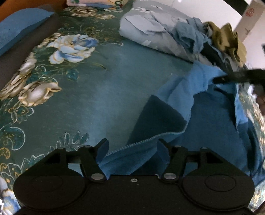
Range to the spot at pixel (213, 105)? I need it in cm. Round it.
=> 35 centimeters
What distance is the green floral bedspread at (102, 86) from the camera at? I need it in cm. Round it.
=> 30 centimeters
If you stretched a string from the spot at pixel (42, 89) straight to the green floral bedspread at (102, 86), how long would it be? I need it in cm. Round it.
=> 17 centimeters
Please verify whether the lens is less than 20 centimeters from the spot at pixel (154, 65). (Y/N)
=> N
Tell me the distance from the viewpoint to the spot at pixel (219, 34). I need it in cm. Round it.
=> 40 centimeters
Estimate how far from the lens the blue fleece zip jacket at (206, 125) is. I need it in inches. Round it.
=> 12 inches
